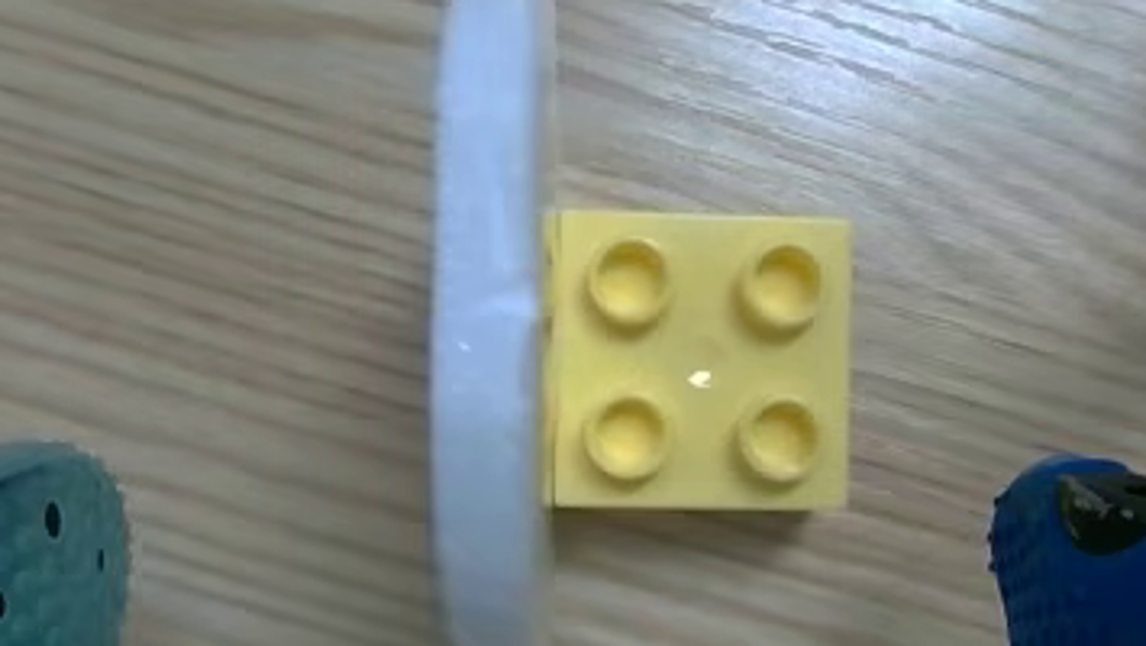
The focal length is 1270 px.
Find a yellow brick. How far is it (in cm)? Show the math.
Location: (698, 373)
Edge pixels: (695, 509), (701, 215)
Span in pixels = sqrt((701 - 695)**2 + (509 - 215)**2) = 294 px
Actual span ~ 3.3 cm
Depth = focal length * actual span / span in pixels = 1270 * 3.3 / 294 = 14.3 cm
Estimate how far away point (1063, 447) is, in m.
0.16
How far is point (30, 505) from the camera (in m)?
0.11
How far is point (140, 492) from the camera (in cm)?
16.0
